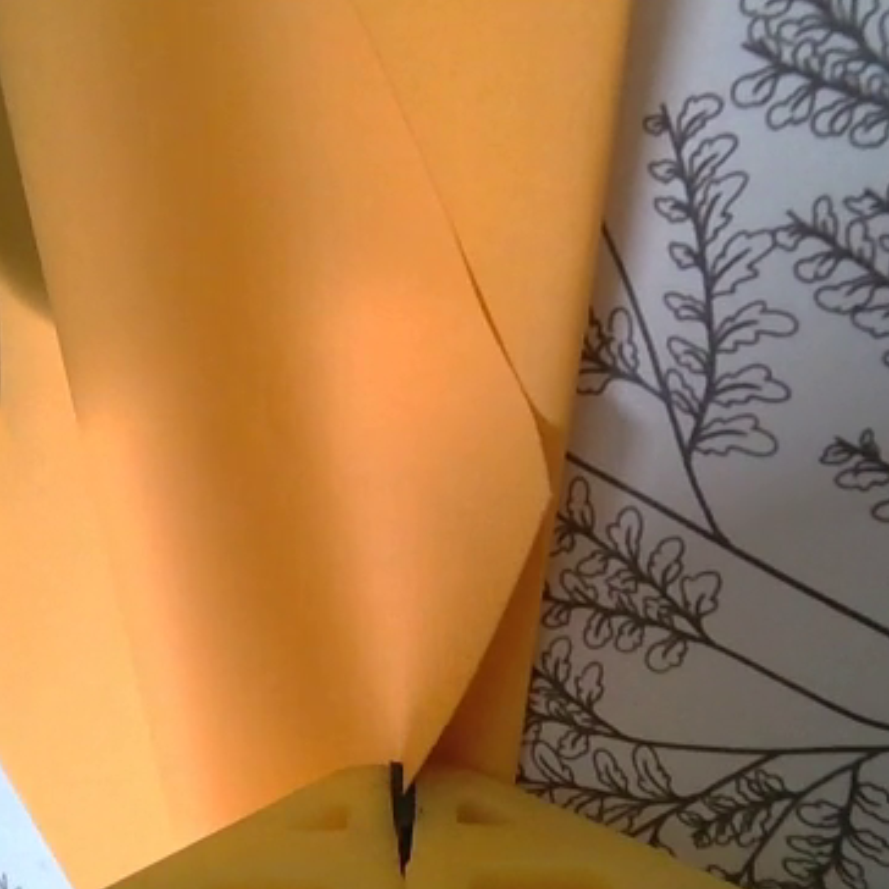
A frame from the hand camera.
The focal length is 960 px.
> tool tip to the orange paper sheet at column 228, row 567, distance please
Estimated at 3.0 centimetres.
